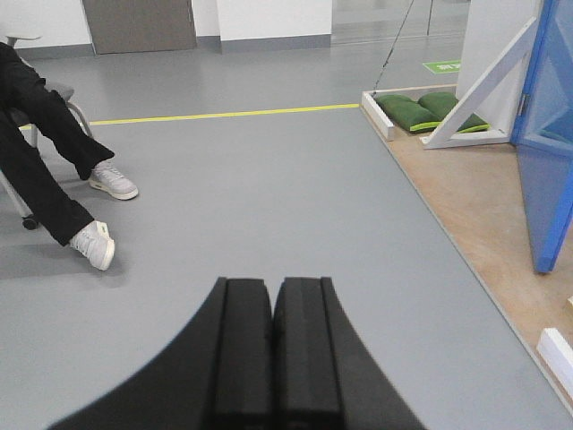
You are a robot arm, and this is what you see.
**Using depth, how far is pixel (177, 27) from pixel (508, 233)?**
~11.0 feet.

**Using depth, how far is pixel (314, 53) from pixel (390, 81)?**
~3.0 feet.

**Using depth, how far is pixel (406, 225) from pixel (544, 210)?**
~1.5 feet.

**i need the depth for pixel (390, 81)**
~10.0 feet.

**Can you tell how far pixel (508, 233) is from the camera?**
~5.1 feet.

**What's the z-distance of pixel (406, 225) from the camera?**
~5.4 feet.

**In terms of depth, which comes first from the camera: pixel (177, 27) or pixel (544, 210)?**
Pixel (544, 210).

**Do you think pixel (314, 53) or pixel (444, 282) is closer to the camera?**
Pixel (444, 282).

